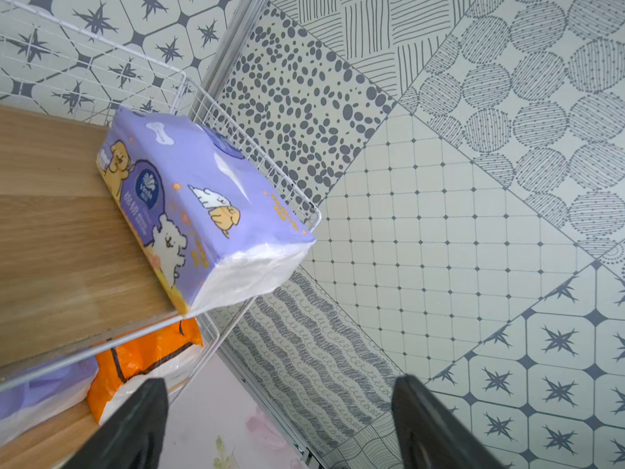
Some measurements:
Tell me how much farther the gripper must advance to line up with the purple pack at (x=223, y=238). 3.0 in
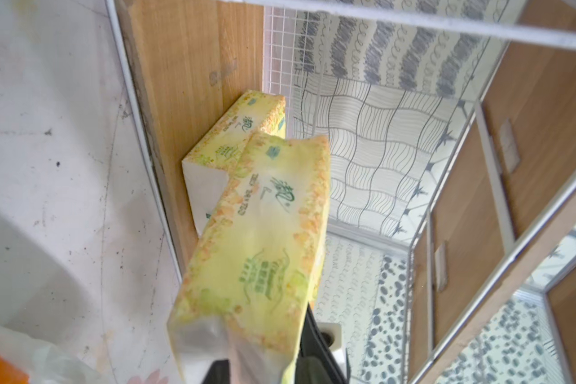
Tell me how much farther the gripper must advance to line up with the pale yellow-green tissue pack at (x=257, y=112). 8.8 in
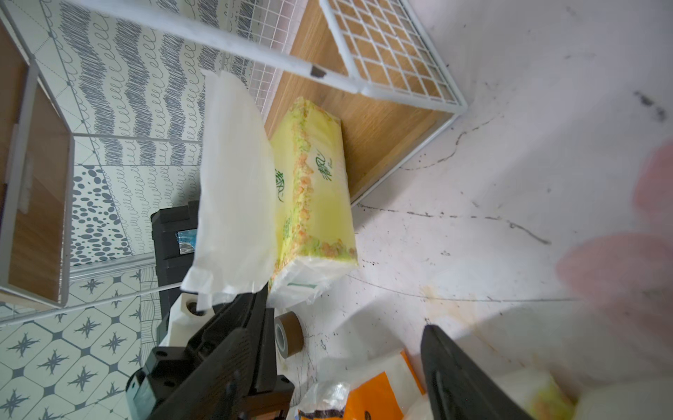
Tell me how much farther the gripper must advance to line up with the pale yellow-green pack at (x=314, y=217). 2.4 in
